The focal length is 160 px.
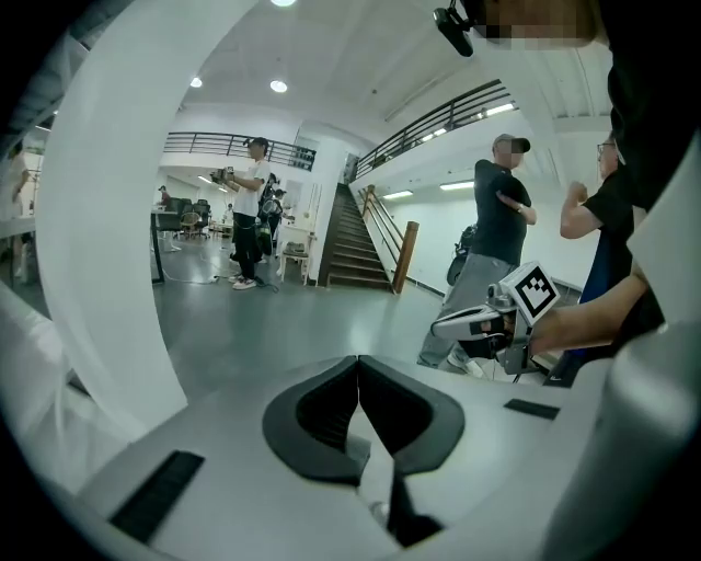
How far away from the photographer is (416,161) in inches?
99.84

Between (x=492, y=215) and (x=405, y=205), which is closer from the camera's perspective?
(x=492, y=215)

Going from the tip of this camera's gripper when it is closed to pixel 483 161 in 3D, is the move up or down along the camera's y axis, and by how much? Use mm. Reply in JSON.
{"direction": "up", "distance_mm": 762}

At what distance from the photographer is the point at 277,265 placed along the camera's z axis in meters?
2.823

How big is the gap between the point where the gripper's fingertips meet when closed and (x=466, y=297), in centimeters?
93.0

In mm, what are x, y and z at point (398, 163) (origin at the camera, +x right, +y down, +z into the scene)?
(945, -2392, 2987)

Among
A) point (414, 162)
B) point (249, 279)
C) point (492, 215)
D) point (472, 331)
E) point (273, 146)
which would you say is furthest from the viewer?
point (273, 146)

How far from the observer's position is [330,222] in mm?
2112

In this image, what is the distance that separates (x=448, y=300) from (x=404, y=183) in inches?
156.86

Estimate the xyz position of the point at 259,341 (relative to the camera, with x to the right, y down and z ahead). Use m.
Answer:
(-0.631, 0.425, 0.992)

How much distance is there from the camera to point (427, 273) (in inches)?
147.46

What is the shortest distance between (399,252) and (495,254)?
2.451 m

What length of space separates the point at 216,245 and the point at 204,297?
8.885 feet

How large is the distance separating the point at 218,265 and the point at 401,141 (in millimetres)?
4414

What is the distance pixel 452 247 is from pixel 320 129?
5988 millimetres

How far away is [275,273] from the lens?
237.7 centimetres

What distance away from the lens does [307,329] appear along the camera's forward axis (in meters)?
1.281

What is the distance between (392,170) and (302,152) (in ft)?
11.766

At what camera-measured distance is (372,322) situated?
1.645 m

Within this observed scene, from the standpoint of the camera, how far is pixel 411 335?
1.548m

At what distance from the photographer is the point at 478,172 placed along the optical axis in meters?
0.767

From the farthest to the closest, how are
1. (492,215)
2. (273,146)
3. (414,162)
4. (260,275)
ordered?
(273,146), (414,162), (260,275), (492,215)

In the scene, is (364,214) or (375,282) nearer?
(375,282)

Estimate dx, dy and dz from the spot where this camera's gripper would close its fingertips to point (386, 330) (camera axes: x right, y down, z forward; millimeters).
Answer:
(317, 453, 1444)

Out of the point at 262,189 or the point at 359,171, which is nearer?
the point at 262,189

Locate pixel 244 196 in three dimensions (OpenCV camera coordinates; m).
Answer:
(-1.082, -0.822, 1.393)

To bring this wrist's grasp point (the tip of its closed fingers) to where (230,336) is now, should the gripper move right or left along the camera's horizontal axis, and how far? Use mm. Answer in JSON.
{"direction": "left", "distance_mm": 827}
